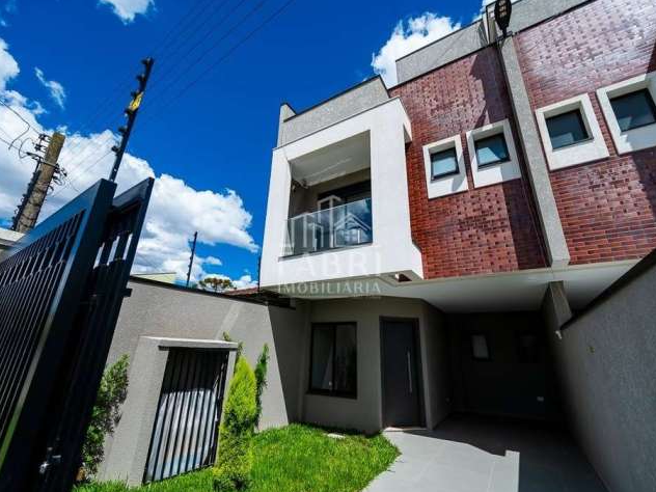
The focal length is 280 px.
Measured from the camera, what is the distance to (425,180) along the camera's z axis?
6.32 meters

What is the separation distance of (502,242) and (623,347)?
2.68 m

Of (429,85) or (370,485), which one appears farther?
(429,85)

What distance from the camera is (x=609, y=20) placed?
17.7ft

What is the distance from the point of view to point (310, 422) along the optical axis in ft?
23.2

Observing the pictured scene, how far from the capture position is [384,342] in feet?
23.5

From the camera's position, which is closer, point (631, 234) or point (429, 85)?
point (631, 234)

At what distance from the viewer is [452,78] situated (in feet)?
21.9

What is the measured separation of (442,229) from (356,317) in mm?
3199

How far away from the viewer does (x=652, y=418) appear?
2316mm

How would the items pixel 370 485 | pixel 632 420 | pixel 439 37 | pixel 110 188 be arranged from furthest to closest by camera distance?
pixel 439 37
pixel 370 485
pixel 632 420
pixel 110 188

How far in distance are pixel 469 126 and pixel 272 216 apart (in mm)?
4976

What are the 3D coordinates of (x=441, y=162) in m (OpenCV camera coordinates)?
(2.61, -1.91, 6.40)

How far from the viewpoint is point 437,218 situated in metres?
5.92

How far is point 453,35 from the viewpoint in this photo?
8181mm

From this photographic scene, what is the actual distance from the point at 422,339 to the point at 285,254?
4238 millimetres

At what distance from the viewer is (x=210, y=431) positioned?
15.5 ft

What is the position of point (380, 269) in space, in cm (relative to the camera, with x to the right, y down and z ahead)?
(100, 45, 527)

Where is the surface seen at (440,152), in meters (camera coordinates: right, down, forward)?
(2.64, -2.18, 6.52)

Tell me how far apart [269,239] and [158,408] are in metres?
3.93

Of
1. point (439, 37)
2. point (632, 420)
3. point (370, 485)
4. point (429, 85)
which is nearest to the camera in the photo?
point (632, 420)

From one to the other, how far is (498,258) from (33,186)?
18676 mm
